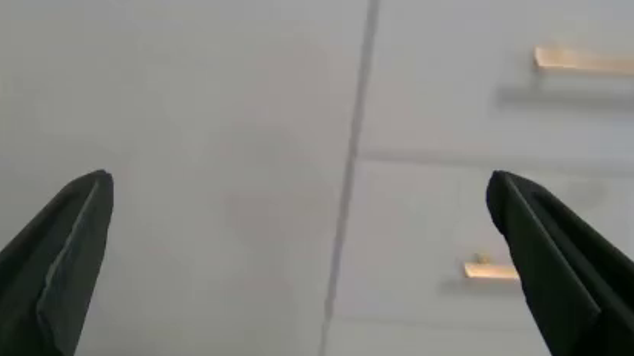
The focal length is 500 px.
[request] Give the depth of the point at 303,26 relative to the camera. I need it in cm. Return JSON.
[reply] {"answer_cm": 44.4}
[request] Let me know the depth of the point at 220,94. I need it in cm. Return JSON.
[reply] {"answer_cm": 47.7}
[request] Does the point at 350,260 lie farther from the camera than the point at 467,148? Return JSON.
[reply] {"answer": true}
[request] what is distance of the point at 201,210 to the camera
I need it in cm. Return JSON.
[reply] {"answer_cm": 56.0}
[request] Along the viewing direction, how far away is the point at 620,71? I need it in cm. Return JSON.
[reply] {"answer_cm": 49.0}
[request] What's the camera's distance to the point at 214,118? I need it in cm. Return JSON.
[reply] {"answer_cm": 49.3}
[request] How distant is the point at 220,94 from the point at 201,210? I need it in cm. Return JSON.
[reply] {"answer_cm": 14.9}
